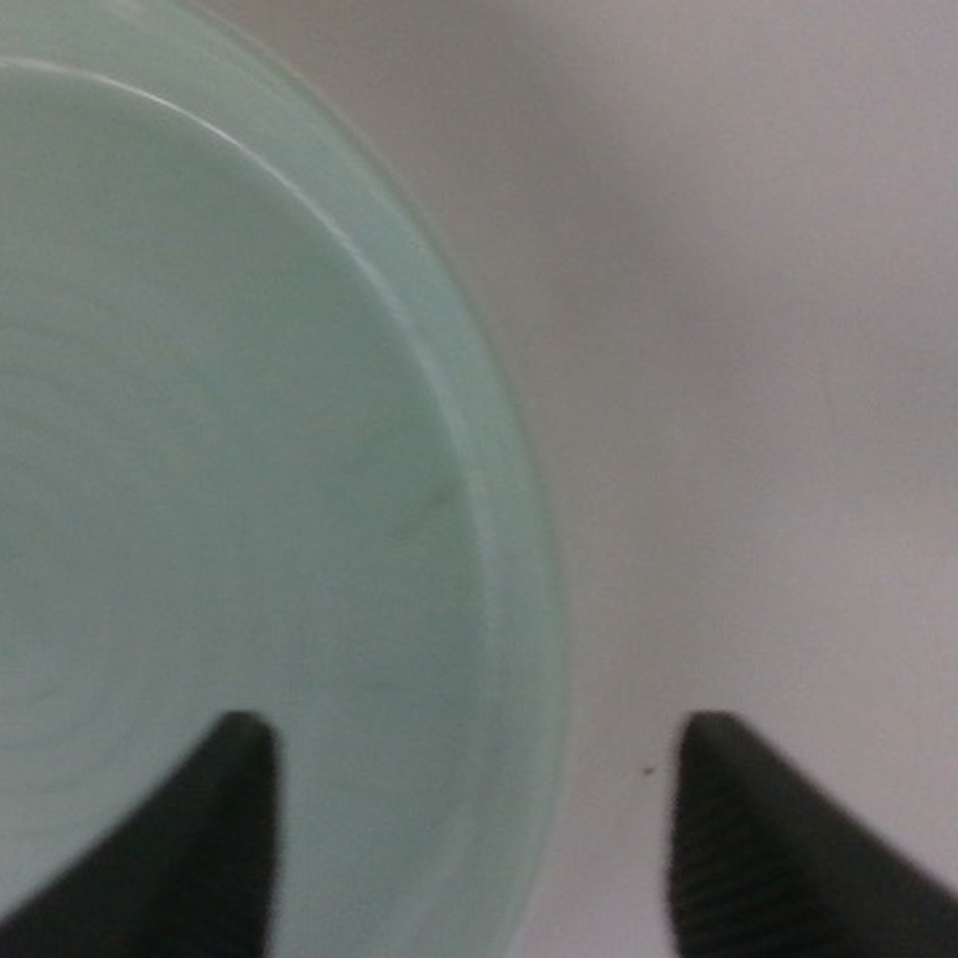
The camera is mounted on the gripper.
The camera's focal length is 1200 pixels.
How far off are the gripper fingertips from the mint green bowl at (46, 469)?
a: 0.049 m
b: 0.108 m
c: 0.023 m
b
